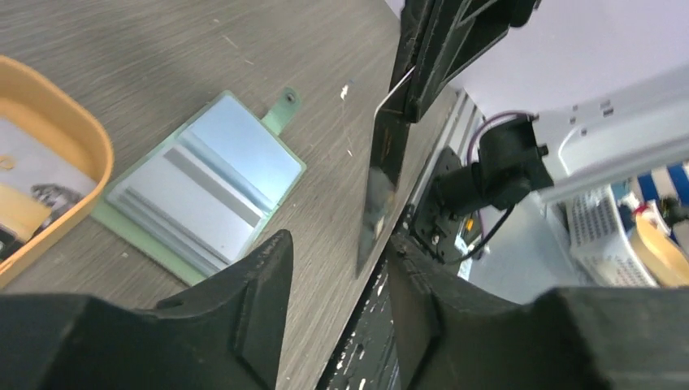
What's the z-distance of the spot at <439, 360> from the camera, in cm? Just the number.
6.9
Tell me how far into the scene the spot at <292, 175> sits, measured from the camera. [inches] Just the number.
12.8
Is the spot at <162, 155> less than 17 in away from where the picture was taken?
Yes
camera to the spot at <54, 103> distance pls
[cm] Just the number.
20.1
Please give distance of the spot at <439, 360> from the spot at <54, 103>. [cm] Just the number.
24.4
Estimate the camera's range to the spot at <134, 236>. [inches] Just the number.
9.0
